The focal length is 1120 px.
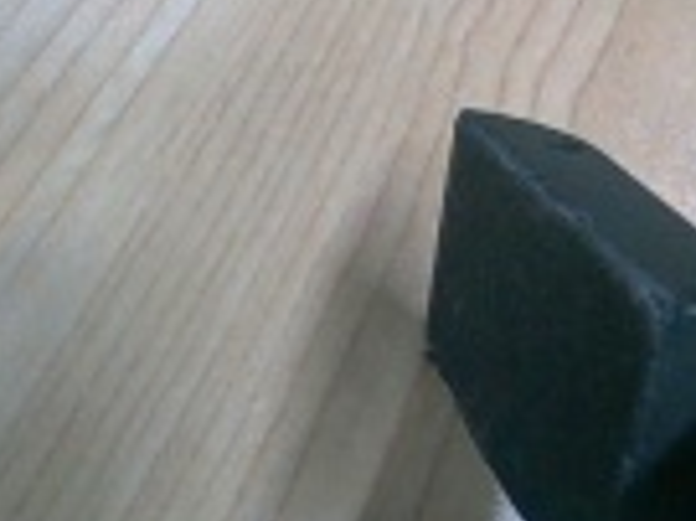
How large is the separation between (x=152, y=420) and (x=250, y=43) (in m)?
0.04

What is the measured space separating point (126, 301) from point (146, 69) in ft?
0.09

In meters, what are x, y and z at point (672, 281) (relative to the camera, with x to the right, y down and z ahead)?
(0.019, 0.001, 0.075)

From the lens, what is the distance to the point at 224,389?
0.11 m

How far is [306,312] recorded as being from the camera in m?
0.11

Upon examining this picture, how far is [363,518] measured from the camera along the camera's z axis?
0.344ft

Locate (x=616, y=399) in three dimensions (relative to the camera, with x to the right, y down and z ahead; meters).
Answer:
(0.016, 0.008, 0.077)

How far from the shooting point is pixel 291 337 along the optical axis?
0.11m

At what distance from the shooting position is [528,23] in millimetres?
132

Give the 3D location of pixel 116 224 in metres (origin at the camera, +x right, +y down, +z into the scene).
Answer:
(-0.024, -0.004, 0.113)

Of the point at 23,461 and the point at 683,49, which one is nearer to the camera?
the point at 23,461

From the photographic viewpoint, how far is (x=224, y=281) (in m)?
0.11

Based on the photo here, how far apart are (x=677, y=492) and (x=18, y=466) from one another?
0.181ft

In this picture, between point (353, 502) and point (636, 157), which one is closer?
point (353, 502)

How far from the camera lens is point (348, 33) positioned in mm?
127

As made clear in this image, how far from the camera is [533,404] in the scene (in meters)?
0.09

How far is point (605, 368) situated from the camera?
0.08m

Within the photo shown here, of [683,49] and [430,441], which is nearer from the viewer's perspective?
[430,441]

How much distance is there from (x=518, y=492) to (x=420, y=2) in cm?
6.3

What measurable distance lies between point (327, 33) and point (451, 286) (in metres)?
0.04

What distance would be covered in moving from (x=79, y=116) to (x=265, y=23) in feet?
0.08
